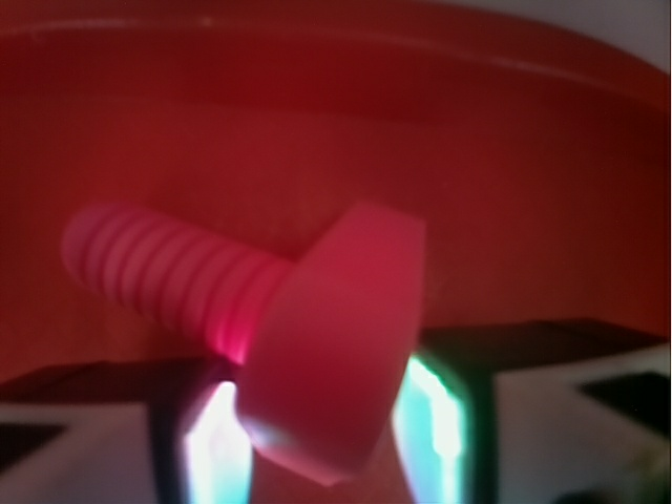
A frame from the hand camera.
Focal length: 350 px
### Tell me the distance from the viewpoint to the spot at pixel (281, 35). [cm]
Estimated at 6.9 cm.

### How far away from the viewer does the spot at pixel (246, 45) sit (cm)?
About 7.1 cm from the camera.

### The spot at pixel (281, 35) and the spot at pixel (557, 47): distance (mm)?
They're about 60 mm apart.

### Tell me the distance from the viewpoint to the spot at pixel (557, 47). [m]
Depth: 0.070 m.

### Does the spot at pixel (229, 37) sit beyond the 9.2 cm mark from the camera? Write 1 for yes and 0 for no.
0

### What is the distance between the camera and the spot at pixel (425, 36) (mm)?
Its depth is about 69 mm.

